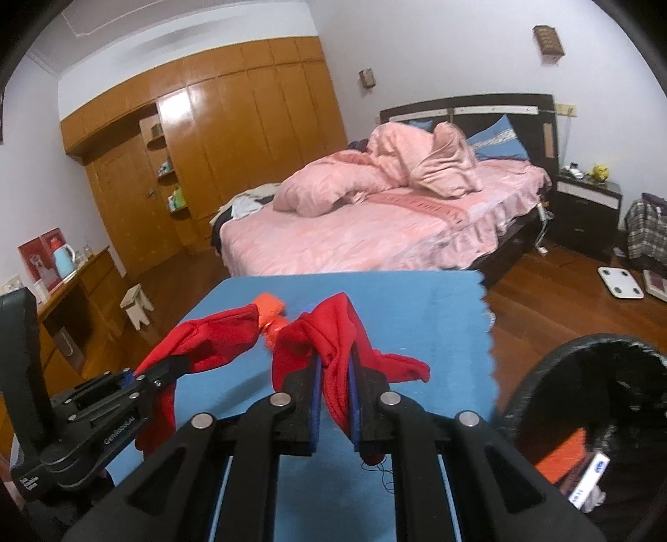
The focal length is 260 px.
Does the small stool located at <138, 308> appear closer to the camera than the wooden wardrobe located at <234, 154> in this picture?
yep
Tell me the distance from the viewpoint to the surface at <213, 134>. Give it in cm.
Close to 235.5 centimetres.
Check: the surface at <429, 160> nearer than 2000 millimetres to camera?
yep
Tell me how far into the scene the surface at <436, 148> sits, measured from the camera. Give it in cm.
Roughly 90.9 centimetres from the viewpoint.
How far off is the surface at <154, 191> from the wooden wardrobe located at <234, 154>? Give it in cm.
It's about 122.8 centimetres.
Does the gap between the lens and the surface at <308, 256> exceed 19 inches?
yep
